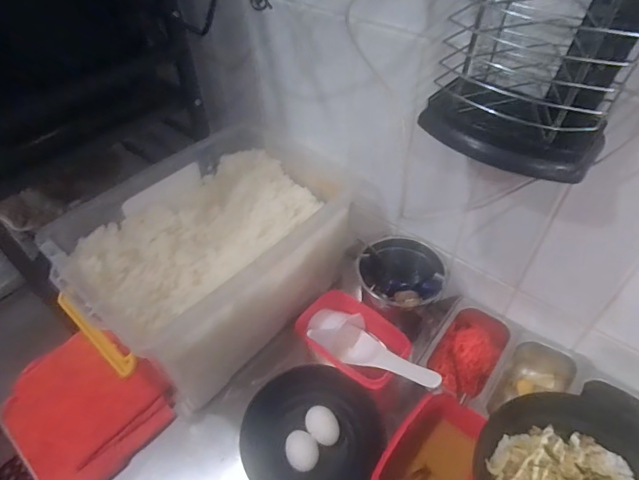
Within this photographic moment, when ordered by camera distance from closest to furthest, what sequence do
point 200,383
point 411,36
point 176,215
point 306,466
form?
1. point 411,36
2. point 306,466
3. point 200,383
4. point 176,215

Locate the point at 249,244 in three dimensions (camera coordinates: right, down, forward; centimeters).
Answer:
(-11.6, 0.7, 71.0)

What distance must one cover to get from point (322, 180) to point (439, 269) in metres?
0.242

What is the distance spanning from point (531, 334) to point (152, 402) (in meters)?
0.581

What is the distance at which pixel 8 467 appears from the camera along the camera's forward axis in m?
1.335

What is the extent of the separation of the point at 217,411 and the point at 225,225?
0.297 metres

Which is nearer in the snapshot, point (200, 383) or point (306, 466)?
point (306, 466)

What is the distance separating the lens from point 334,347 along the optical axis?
2.136ft

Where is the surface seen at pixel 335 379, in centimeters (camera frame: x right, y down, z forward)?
(2.2, 19.7, 60.4)

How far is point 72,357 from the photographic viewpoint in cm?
68.1

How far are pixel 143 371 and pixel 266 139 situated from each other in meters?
0.427

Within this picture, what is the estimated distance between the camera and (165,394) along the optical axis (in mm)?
638

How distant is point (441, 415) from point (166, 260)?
468 mm

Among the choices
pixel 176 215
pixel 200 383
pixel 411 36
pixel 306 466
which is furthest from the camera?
pixel 176 215

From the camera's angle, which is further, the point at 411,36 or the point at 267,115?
the point at 267,115

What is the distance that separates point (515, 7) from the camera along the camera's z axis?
0.418 m

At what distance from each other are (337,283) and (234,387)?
29.0 centimetres

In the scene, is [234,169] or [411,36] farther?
[234,169]

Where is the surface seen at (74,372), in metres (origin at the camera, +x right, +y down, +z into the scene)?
(-0.394, 0.213, 0.685)

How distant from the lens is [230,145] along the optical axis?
0.771 metres

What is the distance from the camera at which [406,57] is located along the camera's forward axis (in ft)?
1.724

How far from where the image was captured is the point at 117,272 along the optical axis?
0.637 m

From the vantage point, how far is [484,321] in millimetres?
700
